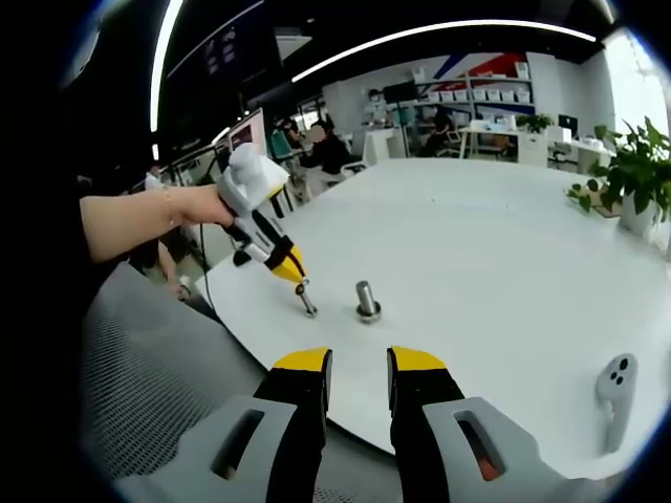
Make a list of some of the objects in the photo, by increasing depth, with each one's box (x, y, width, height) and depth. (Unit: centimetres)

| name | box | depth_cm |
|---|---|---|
| silver metal bolt | [356, 281, 26, 43] | 30.7 |
| silver metal bolt | [295, 281, 23, 37] | 34.9 |
| computer monitor | [229, 109, 39, 47] | 73.3 |
| computer monitor | [383, 81, 34, 23] | 328.4 |
| white storage bin | [486, 89, 15, 13] | 331.4 |
| white shelving unit | [388, 75, 147, 42] | 348.0 |

